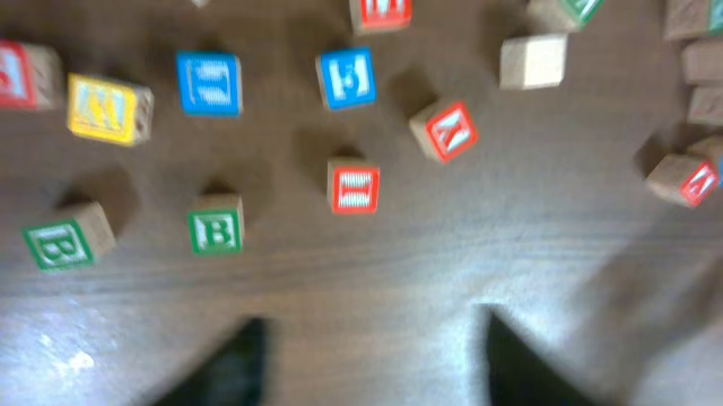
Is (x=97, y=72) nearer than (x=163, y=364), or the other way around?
(x=97, y=72)

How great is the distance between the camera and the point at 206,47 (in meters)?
0.23

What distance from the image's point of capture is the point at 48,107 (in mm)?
203

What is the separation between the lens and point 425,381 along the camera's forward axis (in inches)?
13.93

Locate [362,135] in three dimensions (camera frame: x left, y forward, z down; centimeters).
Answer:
(0.0, 26.4, -4.9)

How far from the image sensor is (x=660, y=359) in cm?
42.2

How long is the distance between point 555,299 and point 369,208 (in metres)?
0.23

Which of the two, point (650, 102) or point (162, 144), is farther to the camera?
point (650, 102)

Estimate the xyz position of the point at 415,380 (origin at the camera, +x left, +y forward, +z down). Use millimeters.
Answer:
(-51, 350, 170)

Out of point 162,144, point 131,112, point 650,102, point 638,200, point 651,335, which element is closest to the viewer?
point 131,112

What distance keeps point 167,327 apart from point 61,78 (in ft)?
0.60

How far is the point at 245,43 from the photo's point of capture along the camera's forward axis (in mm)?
229

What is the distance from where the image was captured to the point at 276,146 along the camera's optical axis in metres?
0.25

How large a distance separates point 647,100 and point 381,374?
0.33 metres

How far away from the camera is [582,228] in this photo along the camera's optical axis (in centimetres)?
33.4

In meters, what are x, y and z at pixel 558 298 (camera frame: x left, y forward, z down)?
(-0.192, 0.356, 0.093)

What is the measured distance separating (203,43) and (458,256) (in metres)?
0.25

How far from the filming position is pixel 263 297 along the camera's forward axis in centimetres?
28.7

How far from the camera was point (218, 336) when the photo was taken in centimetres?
29.0

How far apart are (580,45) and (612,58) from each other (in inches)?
1.31

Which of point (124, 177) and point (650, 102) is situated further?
point (650, 102)

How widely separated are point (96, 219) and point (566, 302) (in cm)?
40.3

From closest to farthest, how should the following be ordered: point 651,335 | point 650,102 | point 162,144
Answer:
point 162,144 < point 650,102 < point 651,335
